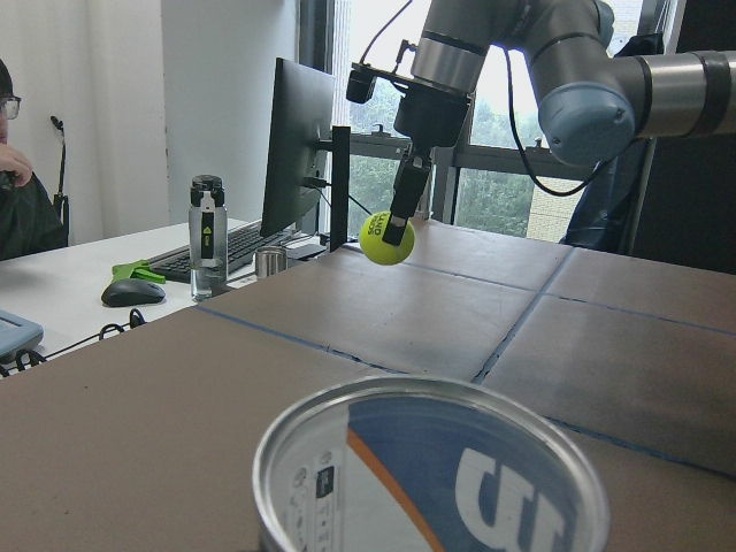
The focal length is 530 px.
- What depth does the camera see point (636, 125) at? (in cm) No need to be exact. Answer in JSON.
- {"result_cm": 48}
- What depth does the camera see point (45, 393) at? (in cm) No need to be exact. Answer in JSON.
- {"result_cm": 51}
- What depth does the camera see point (10, 415) at? (in cm) No need to be exact. Answer in JSON.
- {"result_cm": 47}
- What depth does the camera see point (273, 173) at? (in cm) No need to be exact. Answer in JSON.
- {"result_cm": 104}
- What depth does the camera see point (122, 380) at? (in cm) No need to be exact. Answer in JSON.
- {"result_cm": 55}
- What depth does the camera see point (396, 308) at? (in cm) No need to be exact. Answer in JSON.
- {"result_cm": 80}
- Please tell me the depth of point (549, 408) as seen from the camera. (in cm) No need to be exact. Answer in JSON.
- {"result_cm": 56}
- Kindly provide the distance between point (10, 415) and point (45, 393). (in cm) No need to be exact. Answer in JSON.
- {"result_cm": 4}
